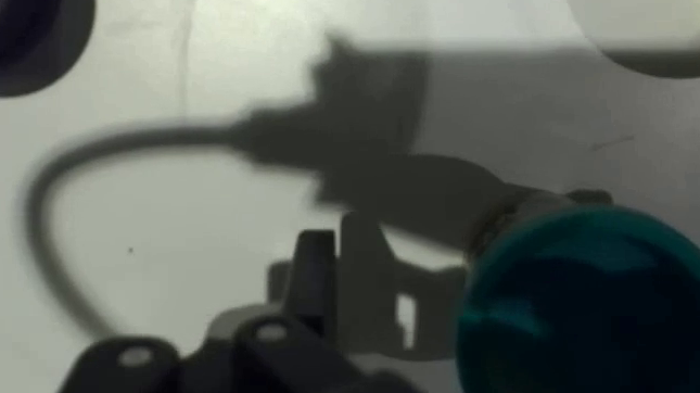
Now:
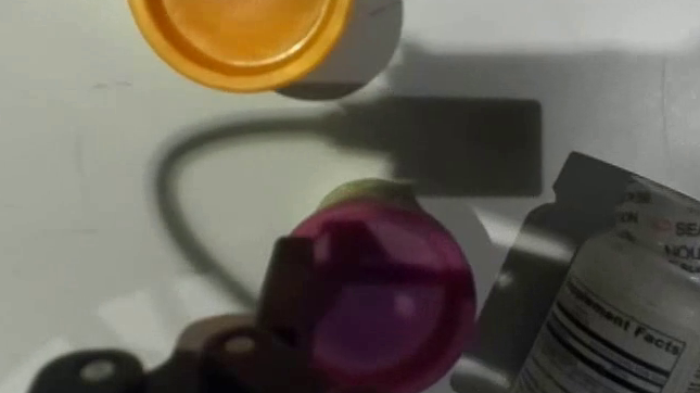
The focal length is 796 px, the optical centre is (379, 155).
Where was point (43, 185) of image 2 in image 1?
hidden
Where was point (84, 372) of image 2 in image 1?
on the gripper
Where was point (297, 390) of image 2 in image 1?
on the gripper
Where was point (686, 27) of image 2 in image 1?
out of view
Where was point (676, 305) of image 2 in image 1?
out of view
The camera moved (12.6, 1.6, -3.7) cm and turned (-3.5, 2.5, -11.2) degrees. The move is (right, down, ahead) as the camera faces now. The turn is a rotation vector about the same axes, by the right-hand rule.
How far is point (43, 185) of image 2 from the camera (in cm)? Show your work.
In image 1: hidden, so can't triangulate
Estimated depth: about 23.7 cm
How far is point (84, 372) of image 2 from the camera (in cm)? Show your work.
In image 1: it moves with the camera, so can't triangulate
Estimated depth: about 10.5 cm
